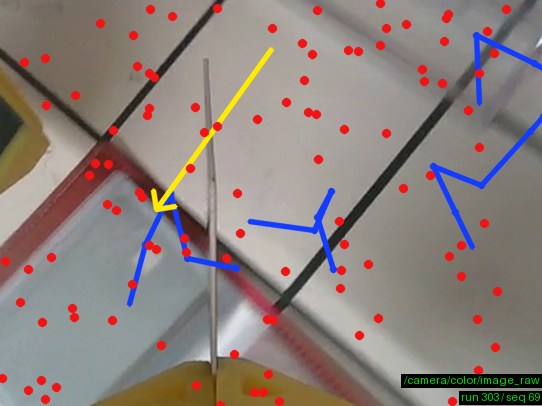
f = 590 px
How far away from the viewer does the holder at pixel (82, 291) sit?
Around 22.2 centimetres
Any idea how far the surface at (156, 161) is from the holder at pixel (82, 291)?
Around 5.9 centimetres
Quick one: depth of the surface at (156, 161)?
Around 23.8 centimetres
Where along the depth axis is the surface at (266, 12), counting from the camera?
Around 24.2 centimetres
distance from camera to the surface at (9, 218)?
Around 24.3 centimetres
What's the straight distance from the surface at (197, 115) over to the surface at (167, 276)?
Around 6.7 centimetres
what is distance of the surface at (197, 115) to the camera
Around 23.9 centimetres
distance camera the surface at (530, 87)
Around 22.3 centimetres
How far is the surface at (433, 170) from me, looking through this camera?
Around 22.3 centimetres
